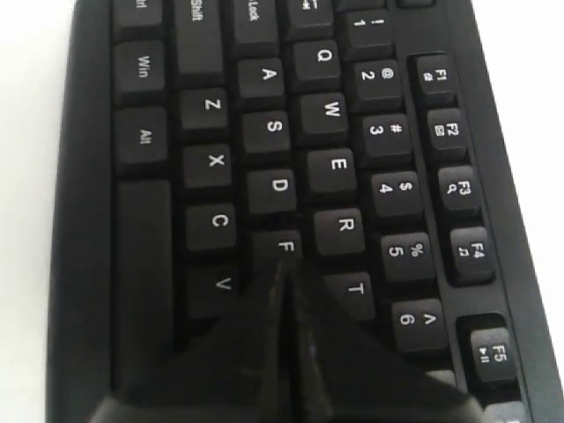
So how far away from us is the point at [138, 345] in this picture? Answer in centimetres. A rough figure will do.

12 cm.

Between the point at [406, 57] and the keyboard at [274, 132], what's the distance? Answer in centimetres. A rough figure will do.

5 cm.

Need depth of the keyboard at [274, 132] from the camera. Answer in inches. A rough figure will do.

5 in.

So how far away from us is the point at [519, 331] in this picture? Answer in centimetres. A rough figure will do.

12 cm.

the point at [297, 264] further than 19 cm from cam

Nope.

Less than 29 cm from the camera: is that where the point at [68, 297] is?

Yep.

